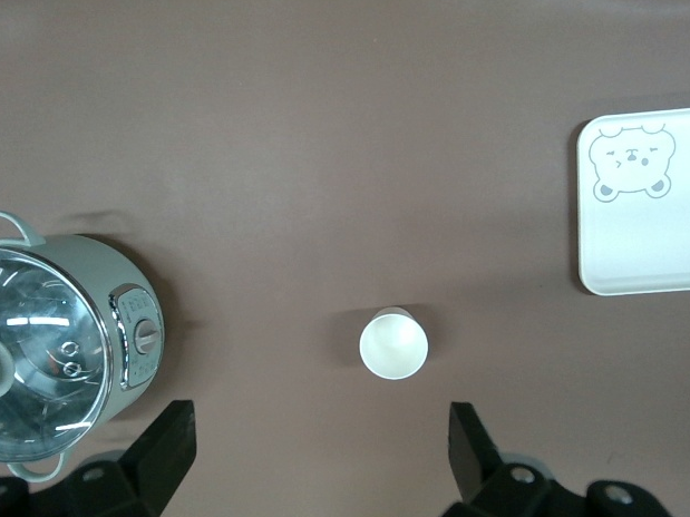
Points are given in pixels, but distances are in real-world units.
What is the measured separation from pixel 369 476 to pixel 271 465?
138mm

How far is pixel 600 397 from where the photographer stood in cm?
56.3

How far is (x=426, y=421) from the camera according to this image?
0.581 meters

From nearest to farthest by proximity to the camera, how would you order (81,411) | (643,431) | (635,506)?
1. (635,506)
2. (81,411)
3. (643,431)

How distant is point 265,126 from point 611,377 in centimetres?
55.6

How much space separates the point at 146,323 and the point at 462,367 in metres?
0.401

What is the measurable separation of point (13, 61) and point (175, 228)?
29.7cm

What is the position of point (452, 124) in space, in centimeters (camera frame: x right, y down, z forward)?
(13.3, -16.7, 53.7)

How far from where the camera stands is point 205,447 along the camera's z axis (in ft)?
1.988

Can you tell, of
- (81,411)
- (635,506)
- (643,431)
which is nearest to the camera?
(635,506)

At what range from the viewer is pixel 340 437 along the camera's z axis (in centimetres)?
59.2

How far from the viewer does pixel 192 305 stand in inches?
23.01

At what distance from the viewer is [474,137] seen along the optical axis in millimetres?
537

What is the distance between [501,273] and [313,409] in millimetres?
310

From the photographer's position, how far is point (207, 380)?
595mm

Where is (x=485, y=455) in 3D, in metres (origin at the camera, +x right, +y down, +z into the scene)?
(0.038, 0.053, 0.115)

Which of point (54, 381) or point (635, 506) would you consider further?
point (54, 381)

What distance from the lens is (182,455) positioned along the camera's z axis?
14.1 centimetres

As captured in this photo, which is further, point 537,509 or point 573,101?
point 573,101

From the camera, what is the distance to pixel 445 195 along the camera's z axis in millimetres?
547

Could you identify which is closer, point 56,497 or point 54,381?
point 56,497

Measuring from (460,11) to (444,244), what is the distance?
0.932ft

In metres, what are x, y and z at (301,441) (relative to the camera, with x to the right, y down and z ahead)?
(-0.060, 0.255, 0.596)
